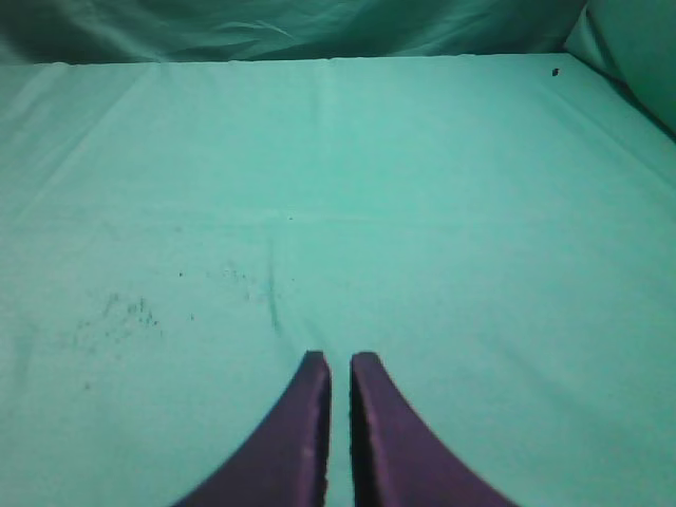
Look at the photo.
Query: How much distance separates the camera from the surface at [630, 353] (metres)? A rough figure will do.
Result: 0.28 m.
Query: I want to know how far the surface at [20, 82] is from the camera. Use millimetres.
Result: 653 mm.
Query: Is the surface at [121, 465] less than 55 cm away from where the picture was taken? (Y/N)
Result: Y.
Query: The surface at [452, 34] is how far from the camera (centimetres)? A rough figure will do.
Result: 68 cm.
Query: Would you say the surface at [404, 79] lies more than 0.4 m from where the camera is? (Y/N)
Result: Y.
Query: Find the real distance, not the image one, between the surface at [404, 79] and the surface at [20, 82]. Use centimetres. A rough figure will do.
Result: 48 cm.
